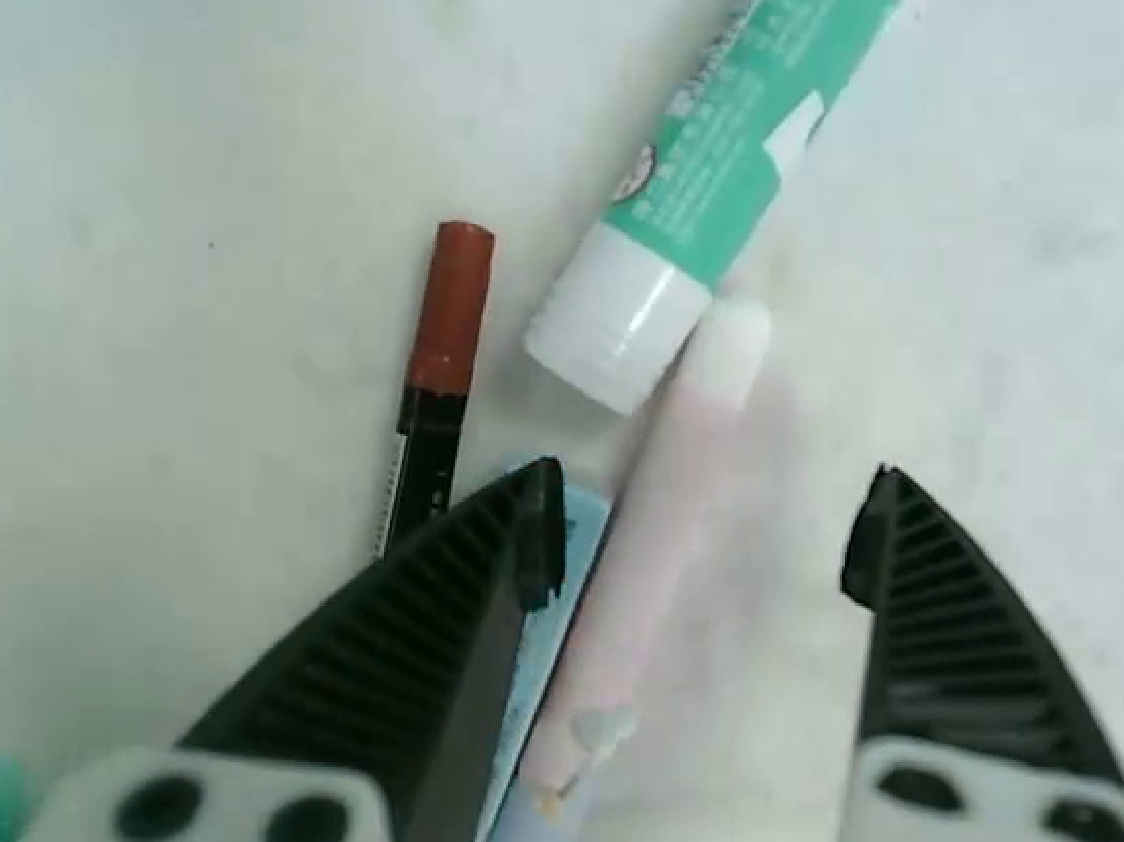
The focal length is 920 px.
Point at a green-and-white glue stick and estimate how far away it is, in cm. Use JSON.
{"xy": [733, 143], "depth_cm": 13.9}
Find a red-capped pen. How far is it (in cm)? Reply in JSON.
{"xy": [437, 357], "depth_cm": 15.2}
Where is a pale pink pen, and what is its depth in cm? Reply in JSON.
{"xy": [659, 531], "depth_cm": 14.9}
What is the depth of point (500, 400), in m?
0.157
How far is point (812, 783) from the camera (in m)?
0.151
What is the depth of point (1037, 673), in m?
0.092
